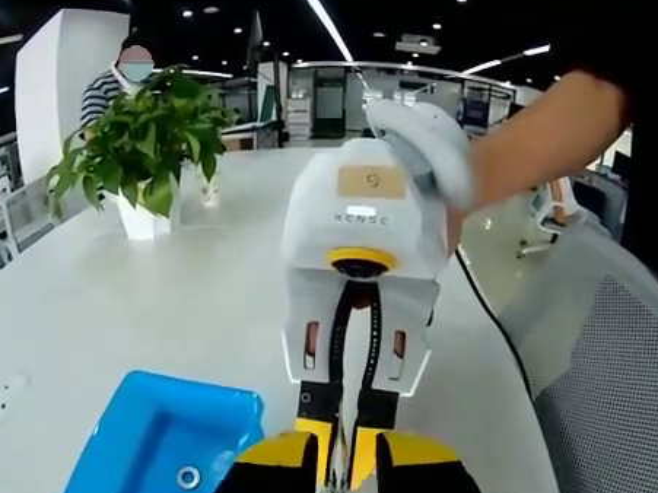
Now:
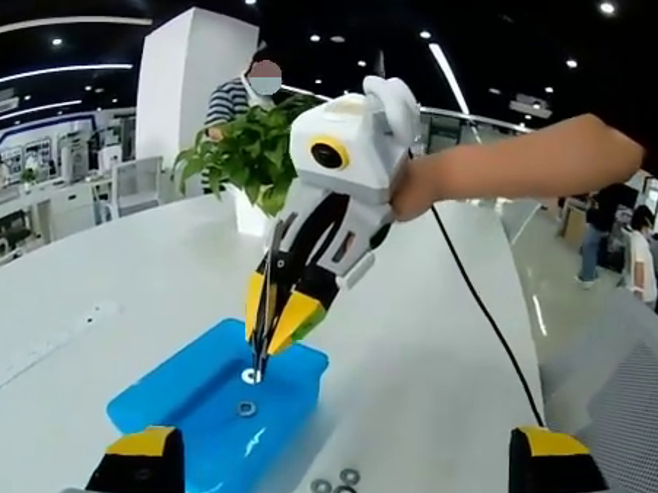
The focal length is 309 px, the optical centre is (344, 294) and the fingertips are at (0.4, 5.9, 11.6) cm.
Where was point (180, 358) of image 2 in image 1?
[96, 441]
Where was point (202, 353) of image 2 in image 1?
[119, 424]
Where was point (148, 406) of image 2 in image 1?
out of view
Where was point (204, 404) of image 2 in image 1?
[145, 485]
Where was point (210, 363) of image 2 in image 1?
[134, 430]
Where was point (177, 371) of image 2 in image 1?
[100, 457]
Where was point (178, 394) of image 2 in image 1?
[114, 482]
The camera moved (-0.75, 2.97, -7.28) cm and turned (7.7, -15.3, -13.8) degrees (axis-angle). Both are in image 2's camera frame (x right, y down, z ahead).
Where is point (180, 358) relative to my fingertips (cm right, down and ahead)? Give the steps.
In image 1: (96, 441)
Lens distortion: too large to triangulate
Depth by eye ≈ 24.8 cm
Right of the camera ≈ -14.9 cm
Down from the camera ≈ 5.8 cm
Offset = (right, down, depth) - fingertips = (-14.9, 5.8, 24.8) - (0.4, 5.9, 11.6) = (-15.3, -0.1, 13.2) cm
Between the fingers? no
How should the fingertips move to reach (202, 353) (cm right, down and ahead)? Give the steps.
In image 1: (119, 424)
Lens distortion: too large to triangulate
Depth by eye ≈ 27.4 cm
Right of the camera ≈ -13.8 cm
Down from the camera ≈ 5.8 cm
Offset = (right, down, depth) - fingertips = (-13.8, 5.8, 27.4) - (0.4, 5.9, 11.6) = (-14.2, -0.1, 15.8) cm
Between the fingers? no
